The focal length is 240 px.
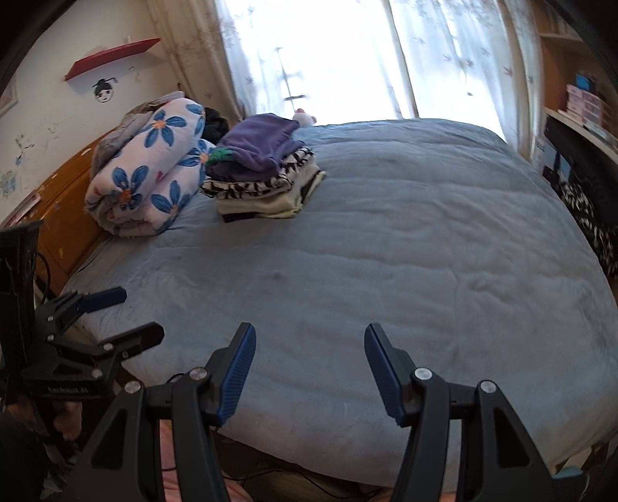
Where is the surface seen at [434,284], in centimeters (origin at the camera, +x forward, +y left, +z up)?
(36.6, -21.5, -3.1)

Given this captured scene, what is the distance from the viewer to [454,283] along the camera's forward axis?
1.167ft

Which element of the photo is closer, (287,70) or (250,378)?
(250,378)

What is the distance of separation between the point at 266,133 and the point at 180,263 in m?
0.438

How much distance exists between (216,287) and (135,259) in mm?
464

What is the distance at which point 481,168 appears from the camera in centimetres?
59.8

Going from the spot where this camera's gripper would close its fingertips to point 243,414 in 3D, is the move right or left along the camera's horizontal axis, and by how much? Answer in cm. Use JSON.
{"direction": "left", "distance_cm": 9.7}

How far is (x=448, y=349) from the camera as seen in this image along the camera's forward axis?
278mm

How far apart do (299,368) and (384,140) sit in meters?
0.937

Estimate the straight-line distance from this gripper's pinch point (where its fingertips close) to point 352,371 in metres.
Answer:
0.210

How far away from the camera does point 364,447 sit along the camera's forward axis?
0.731 ft

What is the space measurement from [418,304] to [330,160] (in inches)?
25.65

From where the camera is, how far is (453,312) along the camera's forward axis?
318mm

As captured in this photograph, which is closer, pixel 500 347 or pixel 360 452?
pixel 360 452

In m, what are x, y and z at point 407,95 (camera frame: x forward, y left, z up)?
(0.957, -0.530, 0.932)

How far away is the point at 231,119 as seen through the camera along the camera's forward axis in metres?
1.267

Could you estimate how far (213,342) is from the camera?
0.385 m

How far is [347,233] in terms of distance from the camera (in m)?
0.509

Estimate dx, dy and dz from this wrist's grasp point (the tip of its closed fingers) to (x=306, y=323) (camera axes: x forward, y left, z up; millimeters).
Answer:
(242, 7, -54)

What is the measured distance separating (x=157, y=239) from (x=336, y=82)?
4.112 ft

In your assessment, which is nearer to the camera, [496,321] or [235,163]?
[496,321]

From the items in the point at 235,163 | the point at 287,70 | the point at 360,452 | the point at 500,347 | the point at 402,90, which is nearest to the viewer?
the point at 360,452

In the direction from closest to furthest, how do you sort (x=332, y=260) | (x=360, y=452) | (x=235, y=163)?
(x=360, y=452), (x=332, y=260), (x=235, y=163)

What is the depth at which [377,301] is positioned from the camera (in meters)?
0.373

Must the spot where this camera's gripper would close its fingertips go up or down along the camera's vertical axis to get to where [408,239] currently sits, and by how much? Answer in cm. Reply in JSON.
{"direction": "up", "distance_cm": 9.3}

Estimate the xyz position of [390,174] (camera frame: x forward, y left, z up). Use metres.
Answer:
(0.659, -0.248, 0.283)

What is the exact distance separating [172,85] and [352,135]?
1.396 meters
